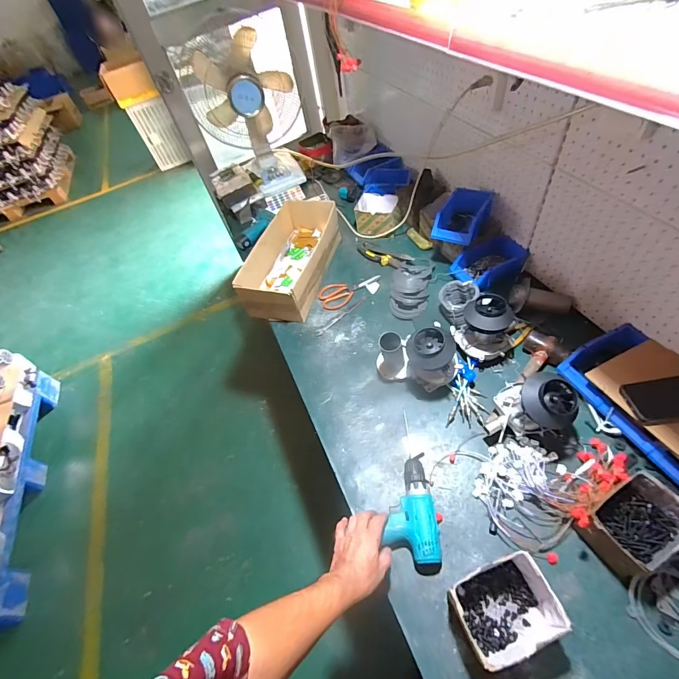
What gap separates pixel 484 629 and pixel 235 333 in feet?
5.729

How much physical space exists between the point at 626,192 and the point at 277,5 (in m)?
1.786

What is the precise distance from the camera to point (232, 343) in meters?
2.004

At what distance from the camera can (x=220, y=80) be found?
127.3cm

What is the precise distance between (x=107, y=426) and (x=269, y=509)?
3.272 ft

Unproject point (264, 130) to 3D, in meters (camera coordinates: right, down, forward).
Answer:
(-0.304, -0.841, 1.427)

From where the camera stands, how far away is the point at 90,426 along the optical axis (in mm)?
2035

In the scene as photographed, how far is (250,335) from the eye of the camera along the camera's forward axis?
2.003m

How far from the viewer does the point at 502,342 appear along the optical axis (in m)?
0.871

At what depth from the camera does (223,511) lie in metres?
1.488

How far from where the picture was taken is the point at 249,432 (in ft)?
5.694

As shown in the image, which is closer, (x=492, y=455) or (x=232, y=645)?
(x=232, y=645)

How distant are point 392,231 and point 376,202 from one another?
0.384ft

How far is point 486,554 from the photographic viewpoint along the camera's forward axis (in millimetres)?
659

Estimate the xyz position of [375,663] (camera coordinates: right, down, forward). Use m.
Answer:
(0.108, 0.972, 1.062)

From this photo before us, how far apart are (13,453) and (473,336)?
195.2 centimetres

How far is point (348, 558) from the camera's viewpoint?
57.5 centimetres

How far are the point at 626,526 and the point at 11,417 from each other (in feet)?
7.510

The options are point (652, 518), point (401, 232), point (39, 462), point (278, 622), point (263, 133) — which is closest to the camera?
point (278, 622)

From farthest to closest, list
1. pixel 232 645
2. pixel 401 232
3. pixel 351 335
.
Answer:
pixel 401 232
pixel 351 335
pixel 232 645

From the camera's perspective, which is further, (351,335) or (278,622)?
(351,335)

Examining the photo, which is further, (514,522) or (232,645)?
(514,522)

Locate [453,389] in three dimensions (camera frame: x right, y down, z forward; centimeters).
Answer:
(27.7, 12.1, 85.7)
